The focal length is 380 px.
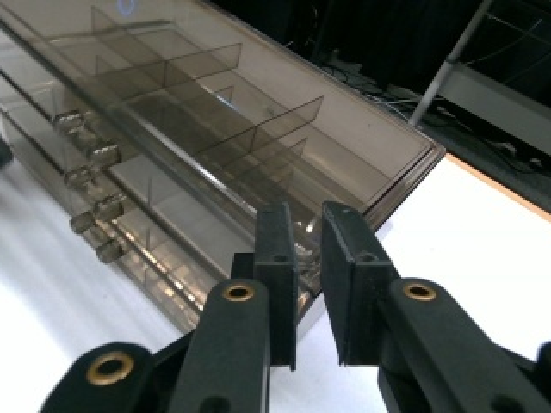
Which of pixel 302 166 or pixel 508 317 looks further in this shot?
pixel 508 317

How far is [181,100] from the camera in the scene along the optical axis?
0.737ft

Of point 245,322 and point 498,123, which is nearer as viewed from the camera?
point 245,322

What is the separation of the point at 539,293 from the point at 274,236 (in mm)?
301

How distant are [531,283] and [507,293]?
33 millimetres

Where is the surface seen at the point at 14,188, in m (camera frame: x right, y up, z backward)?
(-0.165, 0.011, -0.234)

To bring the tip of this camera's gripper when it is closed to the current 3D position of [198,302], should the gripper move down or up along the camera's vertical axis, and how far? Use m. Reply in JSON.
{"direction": "down", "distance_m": 0.037}

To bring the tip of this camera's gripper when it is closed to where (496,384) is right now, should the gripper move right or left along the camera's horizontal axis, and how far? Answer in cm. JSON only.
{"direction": "right", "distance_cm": 2.1}

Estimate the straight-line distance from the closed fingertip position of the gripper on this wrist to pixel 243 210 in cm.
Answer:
2.3

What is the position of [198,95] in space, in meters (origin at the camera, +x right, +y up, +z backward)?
(-0.046, 0.067, -0.226)

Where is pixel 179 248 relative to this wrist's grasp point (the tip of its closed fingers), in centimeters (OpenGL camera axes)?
(-4.9, -1.2, -4.8)

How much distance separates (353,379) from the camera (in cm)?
20.8

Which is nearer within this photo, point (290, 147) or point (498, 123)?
point (290, 147)

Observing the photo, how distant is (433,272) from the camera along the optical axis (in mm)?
279

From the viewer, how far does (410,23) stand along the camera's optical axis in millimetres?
1777

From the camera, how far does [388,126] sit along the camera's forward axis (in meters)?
0.221

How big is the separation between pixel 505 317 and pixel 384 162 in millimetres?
150

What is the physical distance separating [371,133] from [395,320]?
17.8 centimetres

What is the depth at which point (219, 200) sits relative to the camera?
129mm

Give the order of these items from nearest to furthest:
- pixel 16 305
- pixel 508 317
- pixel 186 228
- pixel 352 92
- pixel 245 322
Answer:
1. pixel 245 322
2. pixel 186 228
3. pixel 16 305
4. pixel 352 92
5. pixel 508 317

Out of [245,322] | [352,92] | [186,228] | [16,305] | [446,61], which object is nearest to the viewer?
[245,322]

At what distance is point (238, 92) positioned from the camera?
270 millimetres

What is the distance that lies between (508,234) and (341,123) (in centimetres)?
21.1

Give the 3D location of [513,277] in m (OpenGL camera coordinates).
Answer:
(0.191, -0.057, -0.299)

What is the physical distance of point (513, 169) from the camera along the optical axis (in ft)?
6.256

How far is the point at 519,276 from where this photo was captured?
30.3 cm

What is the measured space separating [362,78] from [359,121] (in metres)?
1.937
